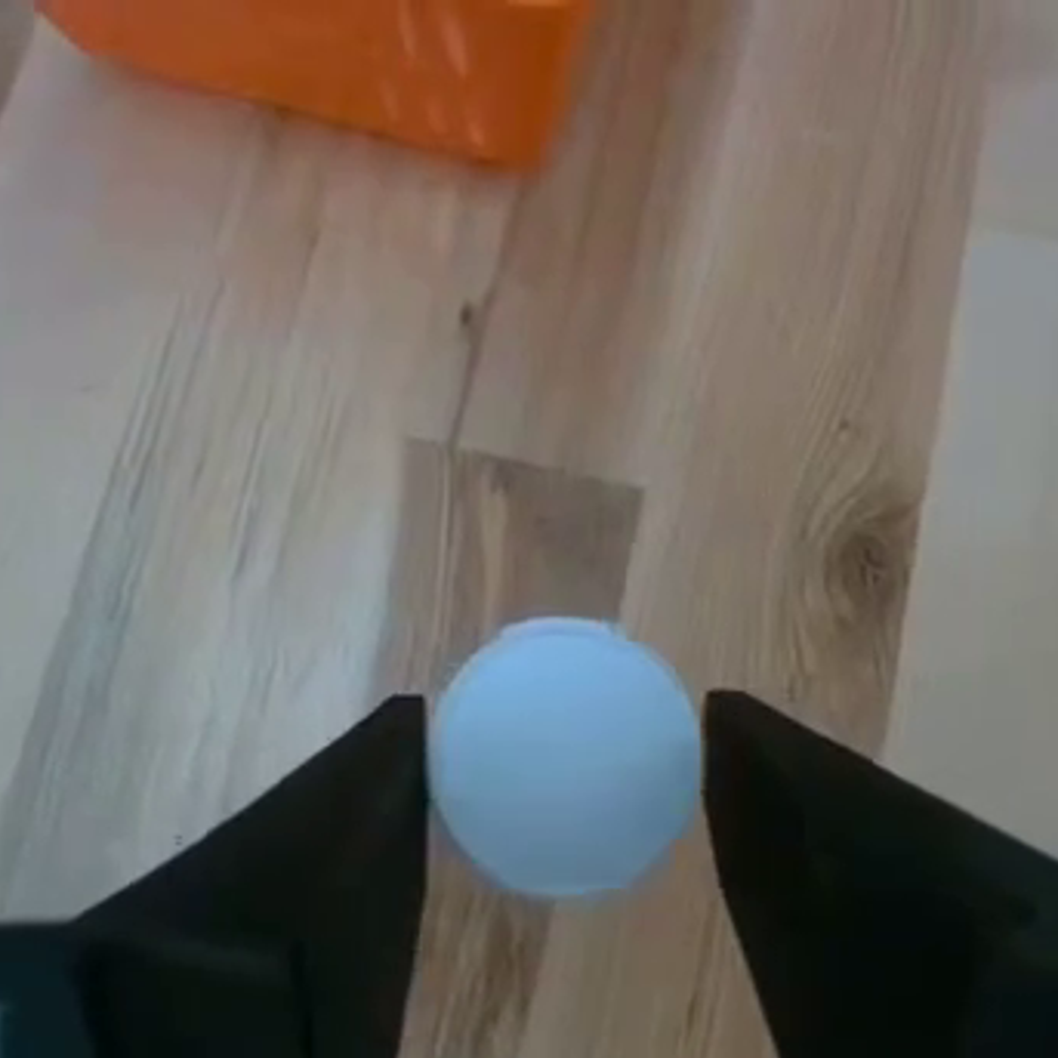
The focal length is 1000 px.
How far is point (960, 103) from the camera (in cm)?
17.5
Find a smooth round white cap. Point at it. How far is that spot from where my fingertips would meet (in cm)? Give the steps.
Where the fingertips would meet: at (577, 740), depth ≈ 11.0 cm
Smooth round white cap: at (566, 757), depth ≈ 9.5 cm
Forward = object depth − fingertip depth = 9.5 − 11.0 = -1.5 cm
Right of the fingertips ≈ -0.2 cm
Down from the fingertips ≈ -0.1 cm
Distance = √(forward² + right² + down²) = √((-1.5)² + (-0.2)² + (-0.1)²) = 1.5 cm
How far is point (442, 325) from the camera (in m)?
0.171
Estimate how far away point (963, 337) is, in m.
0.165
